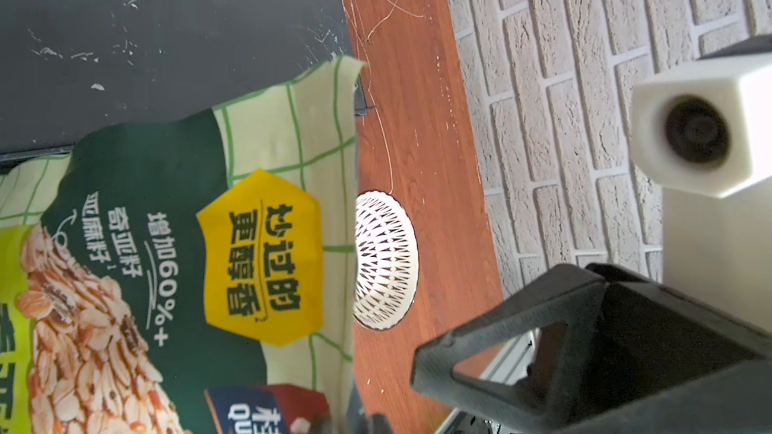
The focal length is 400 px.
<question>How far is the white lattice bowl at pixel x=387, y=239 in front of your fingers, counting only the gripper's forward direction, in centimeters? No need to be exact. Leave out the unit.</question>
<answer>27</answer>
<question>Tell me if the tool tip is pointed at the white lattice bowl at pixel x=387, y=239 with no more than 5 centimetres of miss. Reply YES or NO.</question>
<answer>NO</answer>
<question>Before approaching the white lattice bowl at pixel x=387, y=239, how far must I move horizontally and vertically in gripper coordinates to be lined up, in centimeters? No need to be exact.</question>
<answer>right: 3 and down: 12</answer>
